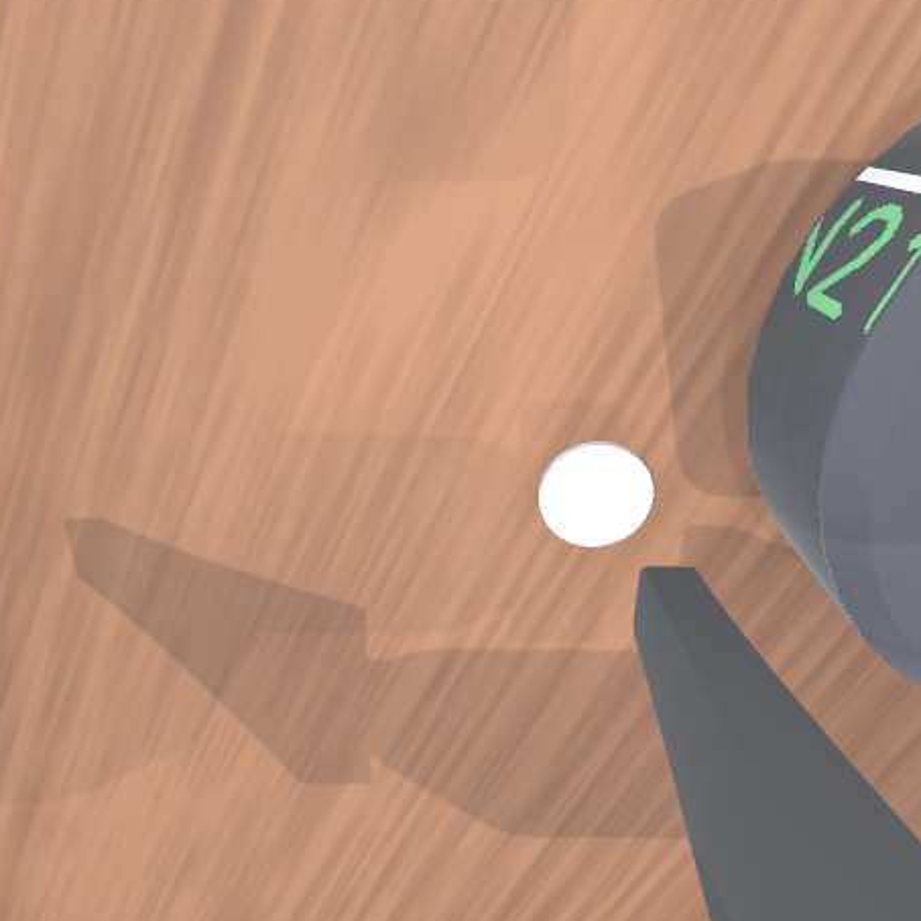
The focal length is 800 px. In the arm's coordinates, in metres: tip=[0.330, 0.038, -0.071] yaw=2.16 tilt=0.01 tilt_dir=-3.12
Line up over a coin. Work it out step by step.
Coin: at (596, 493)
Where the gripper would land: (315, 501)
Offset right in the picture ≈ 0.045 m
Offset up in the picture ≈ 0.003 m
Picture right, in the arm's axes = (cos(yaw), sin(yaw)) = (cos(2.16), sin(2.16)) = (-0.556, 0.831)
Picture up, in the arm's axes = (-sin(yaw), cos(yaw)) = (-0.831, -0.556)
Move = offset right × picture right + offset up × picture up = 0.045 × (-0.556, 0.831) + 0.003 × (-0.831, -0.556) = (-0.028, 0.036) m
Target = tip + move = (0.330, 0.038) + (-0.028, 0.036) = (0.302, 0.074) m
Length of the move = √((-0.028)² + 0.036²) = 0.046 m
Lined up to begin with (within 0.02 m)? 0.046 ≥ 0.02, so no
